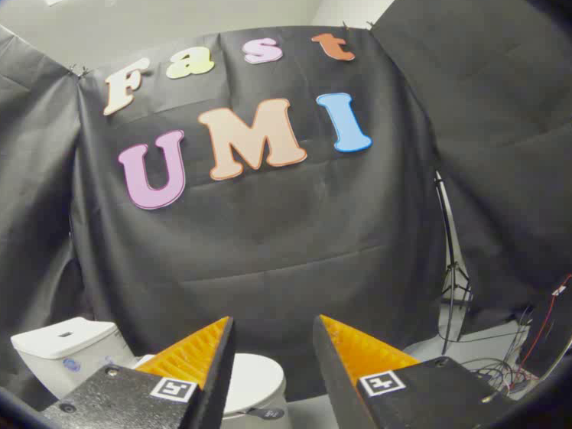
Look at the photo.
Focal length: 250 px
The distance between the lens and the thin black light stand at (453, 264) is 95 cm.
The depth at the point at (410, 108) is 98 cm.
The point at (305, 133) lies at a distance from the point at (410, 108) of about 58 cm.
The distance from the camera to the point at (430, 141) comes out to 96 cm.
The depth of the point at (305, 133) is 91 cm.
